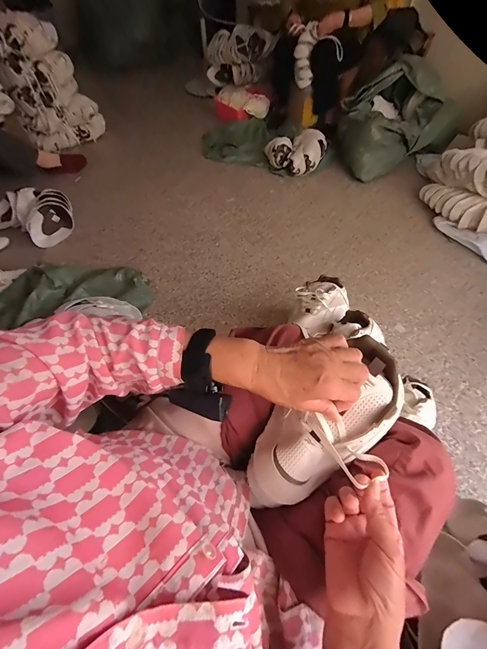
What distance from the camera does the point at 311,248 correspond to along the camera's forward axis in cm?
119.5

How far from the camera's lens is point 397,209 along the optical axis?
134.7 centimetres

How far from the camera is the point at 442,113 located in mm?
1396

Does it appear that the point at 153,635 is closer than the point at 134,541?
Yes

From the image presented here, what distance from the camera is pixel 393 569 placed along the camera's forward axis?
9.97 inches

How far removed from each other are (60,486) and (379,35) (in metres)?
2.25

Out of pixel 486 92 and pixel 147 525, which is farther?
pixel 486 92

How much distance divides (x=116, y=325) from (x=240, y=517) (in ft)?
0.85

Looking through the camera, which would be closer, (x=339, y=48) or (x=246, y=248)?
(x=246, y=248)

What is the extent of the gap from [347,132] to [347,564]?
1741mm

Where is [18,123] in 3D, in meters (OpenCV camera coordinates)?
(-0.961, -0.859, 1.211)

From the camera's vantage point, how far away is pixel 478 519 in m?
0.64

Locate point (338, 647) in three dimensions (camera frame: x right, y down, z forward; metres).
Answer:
(0.081, 0.273, 0.239)

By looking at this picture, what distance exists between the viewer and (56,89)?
1234 mm

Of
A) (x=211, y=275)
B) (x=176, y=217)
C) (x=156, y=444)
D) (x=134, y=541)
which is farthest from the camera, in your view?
(x=176, y=217)

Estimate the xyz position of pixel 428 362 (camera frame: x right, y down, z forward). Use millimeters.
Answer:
(594, 121, 907)

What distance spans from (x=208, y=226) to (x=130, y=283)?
468mm

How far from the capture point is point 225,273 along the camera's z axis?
111.8 cm

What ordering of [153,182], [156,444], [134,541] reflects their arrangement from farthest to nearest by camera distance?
[153,182]
[156,444]
[134,541]

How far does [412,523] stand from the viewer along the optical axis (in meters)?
0.32

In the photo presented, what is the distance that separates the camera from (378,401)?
34.1 centimetres

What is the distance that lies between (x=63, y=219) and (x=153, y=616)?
4.420 feet

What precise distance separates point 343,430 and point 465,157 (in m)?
1.37
